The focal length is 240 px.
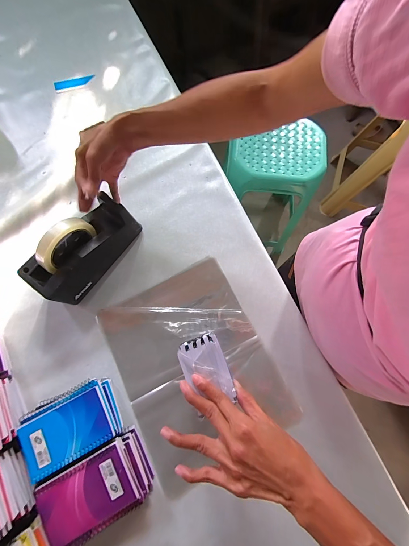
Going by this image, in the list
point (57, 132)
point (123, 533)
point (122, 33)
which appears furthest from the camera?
point (122, 33)

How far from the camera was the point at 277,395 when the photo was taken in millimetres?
417

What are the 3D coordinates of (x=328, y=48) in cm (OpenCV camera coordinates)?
(10.0, -18.2, 19.1)

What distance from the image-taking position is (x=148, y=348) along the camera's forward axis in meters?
0.441

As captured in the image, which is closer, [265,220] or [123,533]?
[123,533]

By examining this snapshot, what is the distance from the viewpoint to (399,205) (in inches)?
7.34

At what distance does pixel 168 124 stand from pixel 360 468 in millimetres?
660

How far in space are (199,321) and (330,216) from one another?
133.7cm

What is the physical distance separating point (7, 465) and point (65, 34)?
0.966 m

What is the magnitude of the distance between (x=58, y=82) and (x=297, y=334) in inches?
31.90

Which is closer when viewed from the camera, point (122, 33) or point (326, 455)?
point (326, 455)

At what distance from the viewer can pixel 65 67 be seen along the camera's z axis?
597 mm

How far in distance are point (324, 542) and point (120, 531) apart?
33.8 centimetres

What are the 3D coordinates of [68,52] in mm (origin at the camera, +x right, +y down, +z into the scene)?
(-347, -561, 601)

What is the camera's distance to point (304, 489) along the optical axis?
0.748ft

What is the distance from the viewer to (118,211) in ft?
1.357

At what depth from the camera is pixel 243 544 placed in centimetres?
38.1

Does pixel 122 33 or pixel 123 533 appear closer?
pixel 123 533

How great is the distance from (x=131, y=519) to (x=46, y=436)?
19.6 centimetres

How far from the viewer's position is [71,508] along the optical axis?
362 millimetres

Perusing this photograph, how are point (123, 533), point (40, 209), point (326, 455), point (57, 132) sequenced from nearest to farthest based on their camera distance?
1. point (123, 533)
2. point (326, 455)
3. point (40, 209)
4. point (57, 132)

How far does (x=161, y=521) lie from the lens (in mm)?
384

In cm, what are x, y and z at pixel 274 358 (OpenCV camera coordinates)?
(12.9, 15.8, 43.5)
